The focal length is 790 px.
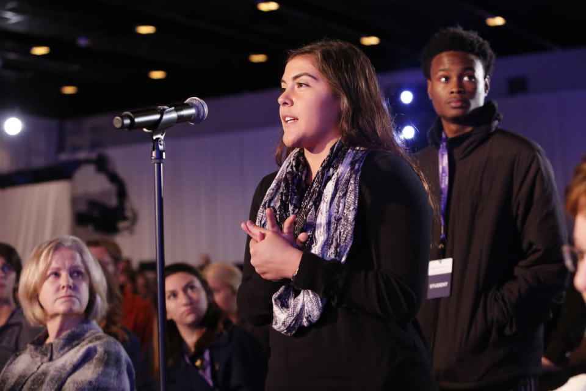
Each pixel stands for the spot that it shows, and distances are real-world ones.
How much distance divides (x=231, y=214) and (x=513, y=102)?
3.78 metres

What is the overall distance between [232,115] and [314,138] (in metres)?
9.26

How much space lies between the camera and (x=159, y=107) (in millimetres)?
1849

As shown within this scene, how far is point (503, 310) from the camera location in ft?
7.78

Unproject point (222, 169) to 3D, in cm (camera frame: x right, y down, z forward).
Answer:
(-92, -34, 1033)

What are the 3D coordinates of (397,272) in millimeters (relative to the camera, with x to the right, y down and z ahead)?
(217, 161, 1656)

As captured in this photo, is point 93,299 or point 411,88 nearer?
point 93,299

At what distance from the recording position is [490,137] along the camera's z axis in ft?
8.41

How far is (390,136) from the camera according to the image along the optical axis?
1851 millimetres

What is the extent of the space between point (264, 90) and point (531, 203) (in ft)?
27.7

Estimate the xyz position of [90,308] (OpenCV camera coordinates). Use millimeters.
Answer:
(-712, 396, 2791)

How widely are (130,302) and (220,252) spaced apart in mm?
4858

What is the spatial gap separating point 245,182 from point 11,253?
20.6 ft

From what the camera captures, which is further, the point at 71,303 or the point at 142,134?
the point at 142,134

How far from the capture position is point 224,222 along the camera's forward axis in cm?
1023

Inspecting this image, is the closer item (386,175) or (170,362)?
(386,175)

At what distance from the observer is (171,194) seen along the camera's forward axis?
35.4 feet

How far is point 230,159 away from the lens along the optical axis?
10258mm

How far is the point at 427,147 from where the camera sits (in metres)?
2.69

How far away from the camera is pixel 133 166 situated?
36.1ft

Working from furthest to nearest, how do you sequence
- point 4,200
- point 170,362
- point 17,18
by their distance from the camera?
point 4,200
point 17,18
point 170,362

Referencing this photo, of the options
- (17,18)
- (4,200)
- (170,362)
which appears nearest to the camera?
(170,362)

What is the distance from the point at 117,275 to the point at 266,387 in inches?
146
